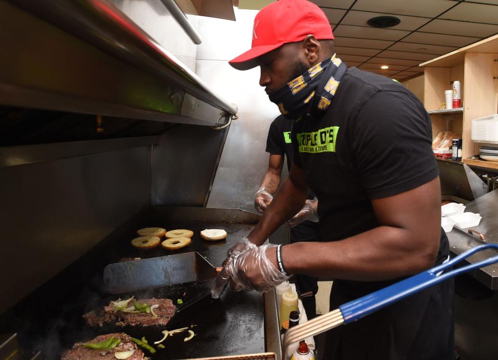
Measure the sliced steak meat at pixel (133, 317) for me, longest side. Round it. Say it as you would aloud.
Answer: nine inches
Between the face mask at pixel (310, 90) and the sliced steak meat at pixel (133, 317), which is nearer the lens?
Answer: the face mask
